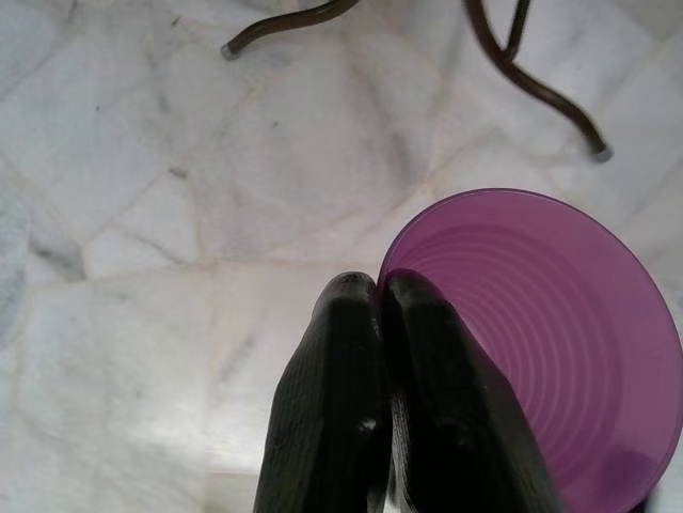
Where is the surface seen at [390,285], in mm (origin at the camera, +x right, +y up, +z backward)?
(9, -6, -87)

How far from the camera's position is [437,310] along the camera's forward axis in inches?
2.84

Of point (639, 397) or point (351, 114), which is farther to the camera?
point (351, 114)

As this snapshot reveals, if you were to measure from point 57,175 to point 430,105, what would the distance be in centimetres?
65.4

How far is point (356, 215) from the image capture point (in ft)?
2.279

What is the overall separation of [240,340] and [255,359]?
3.8 cm

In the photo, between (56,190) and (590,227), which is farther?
(56,190)

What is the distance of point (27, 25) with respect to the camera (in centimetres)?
81.8

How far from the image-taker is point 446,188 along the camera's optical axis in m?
0.693

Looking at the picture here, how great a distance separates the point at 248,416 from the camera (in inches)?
25.82

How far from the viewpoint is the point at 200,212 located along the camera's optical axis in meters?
0.712

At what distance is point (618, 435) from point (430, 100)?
0.700m

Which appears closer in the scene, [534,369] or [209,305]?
[534,369]

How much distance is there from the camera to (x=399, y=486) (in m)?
0.065

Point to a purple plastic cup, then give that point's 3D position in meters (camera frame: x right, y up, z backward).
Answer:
(544, 342), at (0.059, -0.025, -0.128)

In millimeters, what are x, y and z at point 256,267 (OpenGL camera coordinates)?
(-137, -17, -691)

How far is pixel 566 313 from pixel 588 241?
2.2 cm

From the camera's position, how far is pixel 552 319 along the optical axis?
0.128m
